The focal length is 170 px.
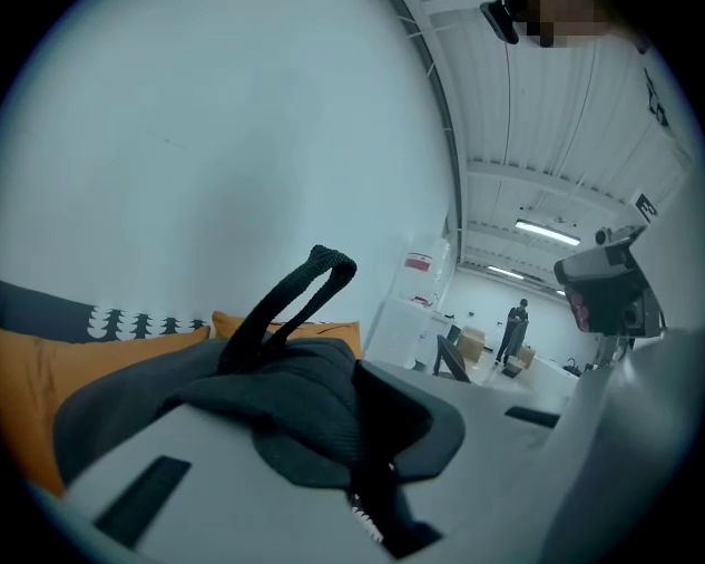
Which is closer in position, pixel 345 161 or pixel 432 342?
pixel 345 161

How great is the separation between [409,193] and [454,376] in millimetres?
1375

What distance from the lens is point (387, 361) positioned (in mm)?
1104

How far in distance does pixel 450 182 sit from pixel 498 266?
13.110 feet

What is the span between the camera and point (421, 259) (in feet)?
3.63

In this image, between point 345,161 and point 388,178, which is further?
point 388,178

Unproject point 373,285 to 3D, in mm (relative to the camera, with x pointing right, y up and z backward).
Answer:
(139, -26, -1094)

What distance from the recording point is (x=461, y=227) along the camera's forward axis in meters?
3.67

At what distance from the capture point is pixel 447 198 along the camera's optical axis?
2.25 m

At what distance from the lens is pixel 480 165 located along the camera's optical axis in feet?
6.00

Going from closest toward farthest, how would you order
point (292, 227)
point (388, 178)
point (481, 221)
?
1. point (292, 227)
2. point (388, 178)
3. point (481, 221)

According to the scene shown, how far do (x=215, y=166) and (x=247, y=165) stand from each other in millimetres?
88

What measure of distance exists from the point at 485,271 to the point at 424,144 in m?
5.90

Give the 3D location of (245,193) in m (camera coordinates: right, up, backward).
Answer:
(-0.292, 0.242, -0.383)

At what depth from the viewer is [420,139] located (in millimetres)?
1086

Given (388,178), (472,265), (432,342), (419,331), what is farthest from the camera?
(472,265)

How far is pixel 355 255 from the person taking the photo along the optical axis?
2.804 feet

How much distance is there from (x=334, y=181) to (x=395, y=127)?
2.183ft

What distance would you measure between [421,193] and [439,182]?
71.1 centimetres

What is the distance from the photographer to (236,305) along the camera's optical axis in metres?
0.46

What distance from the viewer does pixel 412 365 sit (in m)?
1.18

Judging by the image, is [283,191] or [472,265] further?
[472,265]

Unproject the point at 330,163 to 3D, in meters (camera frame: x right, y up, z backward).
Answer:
(-0.085, 0.455, -0.562)
